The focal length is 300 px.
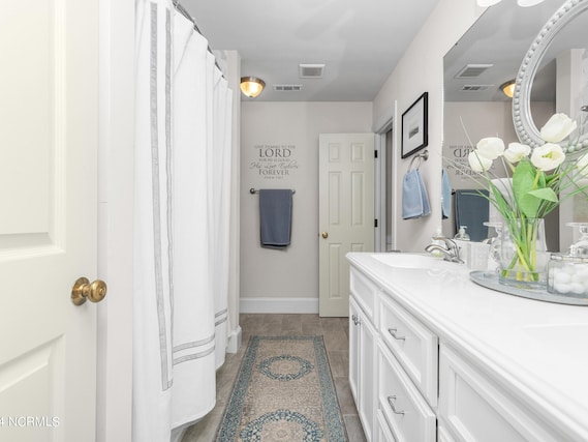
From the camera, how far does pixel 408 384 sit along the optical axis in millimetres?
842

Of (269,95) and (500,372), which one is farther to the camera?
(269,95)

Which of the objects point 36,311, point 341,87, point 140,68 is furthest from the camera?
point 341,87

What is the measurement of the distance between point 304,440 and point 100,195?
4.50 feet

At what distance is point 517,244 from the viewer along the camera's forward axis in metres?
0.94

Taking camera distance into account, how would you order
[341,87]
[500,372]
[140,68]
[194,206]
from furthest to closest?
[341,87] > [194,206] > [140,68] > [500,372]

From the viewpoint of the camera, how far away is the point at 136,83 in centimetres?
107

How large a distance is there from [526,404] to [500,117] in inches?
47.6

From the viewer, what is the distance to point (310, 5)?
1.83 meters

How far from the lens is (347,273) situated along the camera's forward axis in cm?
322

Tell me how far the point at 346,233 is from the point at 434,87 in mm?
1734

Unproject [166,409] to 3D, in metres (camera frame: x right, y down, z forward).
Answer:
(-0.46, 0.68, 1.10)

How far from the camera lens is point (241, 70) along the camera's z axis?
2664 millimetres

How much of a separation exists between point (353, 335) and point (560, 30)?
1.53 metres

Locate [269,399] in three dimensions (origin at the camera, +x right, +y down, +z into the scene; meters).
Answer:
(-0.14, 1.02, 1.73)

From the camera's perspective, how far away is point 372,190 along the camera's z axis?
322cm

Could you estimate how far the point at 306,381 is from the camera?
192 centimetres

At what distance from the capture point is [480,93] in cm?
134

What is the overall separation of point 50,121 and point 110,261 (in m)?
0.39

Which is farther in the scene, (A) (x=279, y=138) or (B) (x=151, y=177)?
(A) (x=279, y=138)

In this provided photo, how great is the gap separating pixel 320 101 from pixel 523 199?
9.16 ft

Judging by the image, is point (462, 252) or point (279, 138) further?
point (279, 138)

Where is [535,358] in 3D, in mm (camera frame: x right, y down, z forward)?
(367, 208, 452)
